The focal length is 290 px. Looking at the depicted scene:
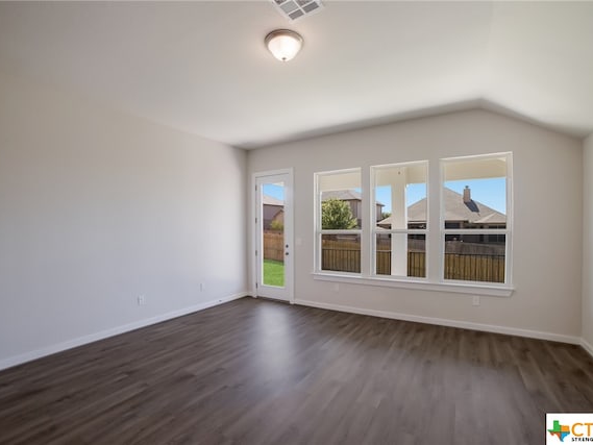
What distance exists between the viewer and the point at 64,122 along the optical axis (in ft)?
11.2

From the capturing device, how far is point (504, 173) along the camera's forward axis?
3756 mm

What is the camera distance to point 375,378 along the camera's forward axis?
8.68 feet

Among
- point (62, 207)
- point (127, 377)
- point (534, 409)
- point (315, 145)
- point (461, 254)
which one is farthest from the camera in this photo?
point (315, 145)

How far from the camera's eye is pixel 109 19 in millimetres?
2211

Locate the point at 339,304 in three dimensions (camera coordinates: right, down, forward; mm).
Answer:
(716, 1371, 4847)

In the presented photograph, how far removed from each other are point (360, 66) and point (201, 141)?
316 cm

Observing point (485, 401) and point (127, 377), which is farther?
point (127, 377)

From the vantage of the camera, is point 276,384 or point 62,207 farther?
point 62,207

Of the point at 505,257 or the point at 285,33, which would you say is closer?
the point at 285,33

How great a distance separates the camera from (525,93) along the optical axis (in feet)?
9.54

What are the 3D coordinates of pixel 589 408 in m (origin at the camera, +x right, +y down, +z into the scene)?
(2.22, 1.40, 2.14)

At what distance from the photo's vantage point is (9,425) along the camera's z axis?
212 cm

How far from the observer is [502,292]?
362cm

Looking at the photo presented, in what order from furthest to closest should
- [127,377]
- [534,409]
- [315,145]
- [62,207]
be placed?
[315,145], [62,207], [127,377], [534,409]

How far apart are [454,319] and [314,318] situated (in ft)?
6.45

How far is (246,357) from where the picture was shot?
3135mm

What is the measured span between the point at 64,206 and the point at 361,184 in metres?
3.96

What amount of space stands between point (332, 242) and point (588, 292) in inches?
129

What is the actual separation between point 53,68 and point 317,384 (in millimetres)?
3877

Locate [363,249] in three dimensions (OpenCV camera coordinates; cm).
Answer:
(108, 44, 469)

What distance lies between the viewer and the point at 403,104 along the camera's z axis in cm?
367

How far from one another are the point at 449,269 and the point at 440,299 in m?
0.45
